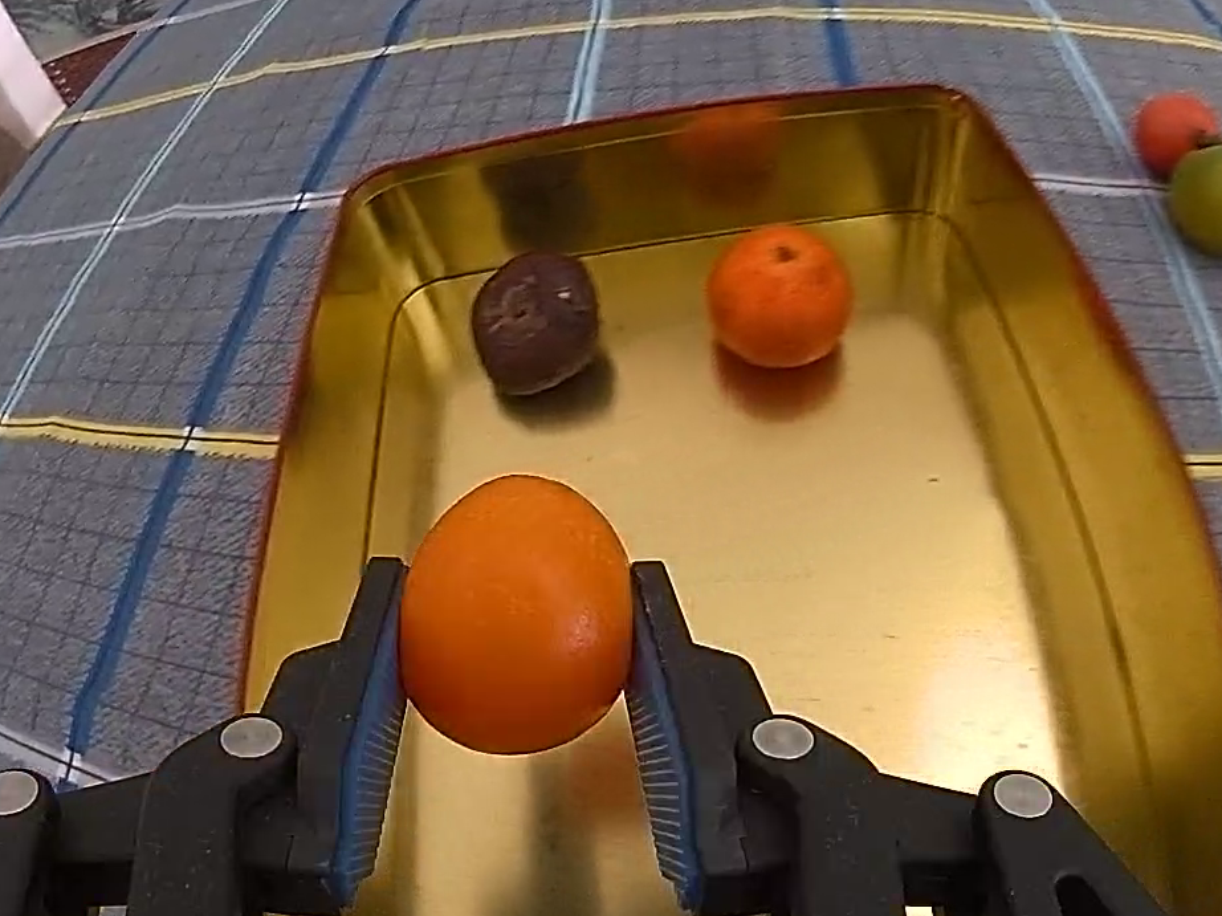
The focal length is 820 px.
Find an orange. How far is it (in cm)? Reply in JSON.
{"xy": [516, 630], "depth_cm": 9.6}
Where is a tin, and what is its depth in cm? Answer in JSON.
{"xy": [1159, 481], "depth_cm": 12.0}
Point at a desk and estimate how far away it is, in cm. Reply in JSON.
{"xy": [642, 4], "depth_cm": 34.5}
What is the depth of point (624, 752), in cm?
15.9
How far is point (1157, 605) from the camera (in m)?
0.121
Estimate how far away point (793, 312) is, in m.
0.189
